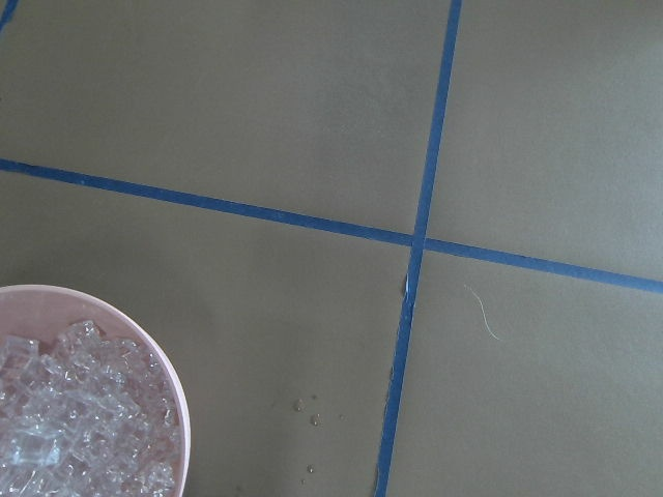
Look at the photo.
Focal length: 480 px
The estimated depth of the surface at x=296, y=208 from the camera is 408 millimeters.
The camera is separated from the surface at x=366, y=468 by 370 millimeters.
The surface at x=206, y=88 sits 427 millimeters from the camera.
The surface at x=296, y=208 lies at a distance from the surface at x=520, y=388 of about 235 millimeters.
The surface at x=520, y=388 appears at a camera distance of 385 millimeters.
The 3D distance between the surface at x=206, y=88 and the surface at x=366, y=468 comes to 346 millimeters.
